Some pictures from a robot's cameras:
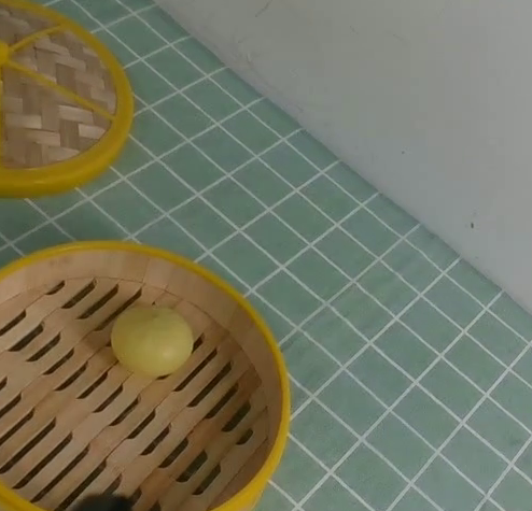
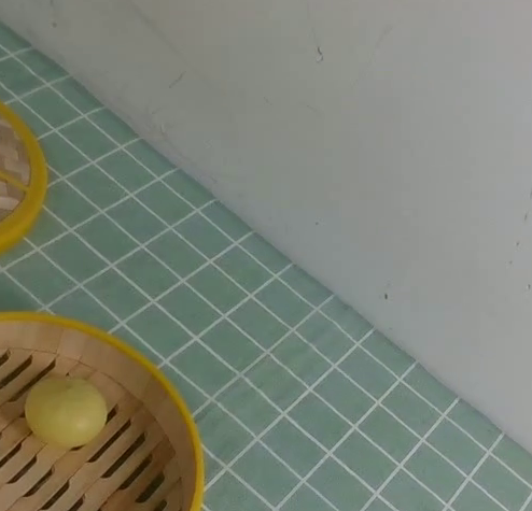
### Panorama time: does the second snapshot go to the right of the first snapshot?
yes

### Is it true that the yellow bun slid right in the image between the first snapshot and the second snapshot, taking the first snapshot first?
no

